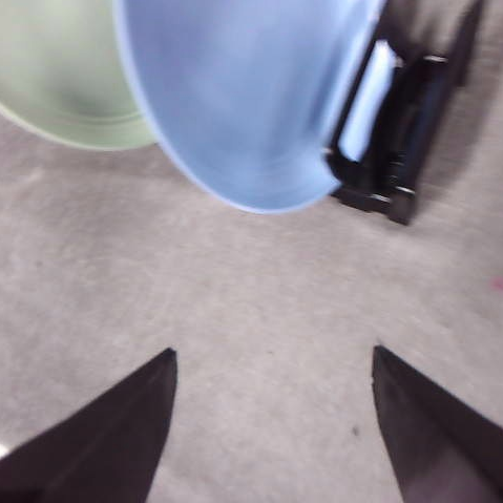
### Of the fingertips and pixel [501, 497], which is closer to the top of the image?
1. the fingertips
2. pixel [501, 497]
1.

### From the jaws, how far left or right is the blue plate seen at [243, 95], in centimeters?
1.8 centimeters left

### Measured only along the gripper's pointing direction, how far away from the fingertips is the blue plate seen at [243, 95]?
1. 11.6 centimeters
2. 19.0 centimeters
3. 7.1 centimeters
2.

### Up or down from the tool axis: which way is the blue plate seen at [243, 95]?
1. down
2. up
2.

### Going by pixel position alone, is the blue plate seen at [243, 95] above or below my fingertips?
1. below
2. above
2.

